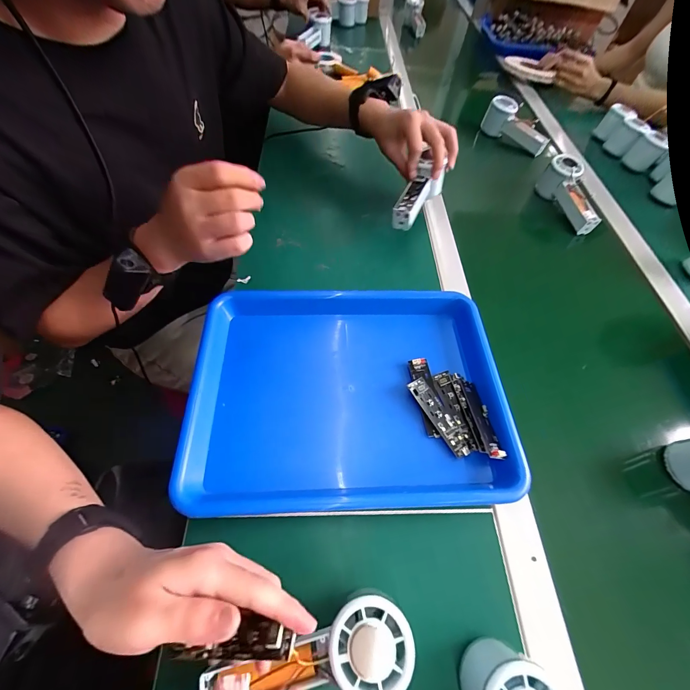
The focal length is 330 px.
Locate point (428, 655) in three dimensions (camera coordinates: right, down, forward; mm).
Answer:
(69, 256, 271)

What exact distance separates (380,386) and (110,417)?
46.98 inches

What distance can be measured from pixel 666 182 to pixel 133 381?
60.88 inches

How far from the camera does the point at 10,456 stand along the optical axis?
0.940 ft

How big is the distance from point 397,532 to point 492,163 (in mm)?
892

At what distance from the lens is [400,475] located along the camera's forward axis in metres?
0.337

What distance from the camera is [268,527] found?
31.5 centimetres

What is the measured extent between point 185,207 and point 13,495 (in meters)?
0.283

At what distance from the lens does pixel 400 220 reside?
477 mm

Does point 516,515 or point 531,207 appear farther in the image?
point 531,207

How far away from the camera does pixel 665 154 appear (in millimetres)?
687

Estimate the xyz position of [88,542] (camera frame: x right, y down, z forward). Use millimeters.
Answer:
(-191, 147, 245)

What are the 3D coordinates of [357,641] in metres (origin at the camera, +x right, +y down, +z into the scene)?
(0.009, 0.206, 0.228)

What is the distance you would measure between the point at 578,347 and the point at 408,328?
0.769m

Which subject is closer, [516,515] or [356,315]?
[516,515]

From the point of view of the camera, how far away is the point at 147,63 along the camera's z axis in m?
0.422

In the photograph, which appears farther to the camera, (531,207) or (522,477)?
(531,207)

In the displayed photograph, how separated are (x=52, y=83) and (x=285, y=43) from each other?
65.5 cm

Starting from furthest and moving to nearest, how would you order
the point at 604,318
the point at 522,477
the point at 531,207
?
the point at 604,318 > the point at 531,207 > the point at 522,477

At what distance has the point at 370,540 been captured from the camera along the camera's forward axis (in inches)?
12.41

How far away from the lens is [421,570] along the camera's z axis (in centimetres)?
30.3

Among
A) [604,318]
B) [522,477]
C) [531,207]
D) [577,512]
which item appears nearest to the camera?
[522,477]

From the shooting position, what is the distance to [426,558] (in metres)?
0.308
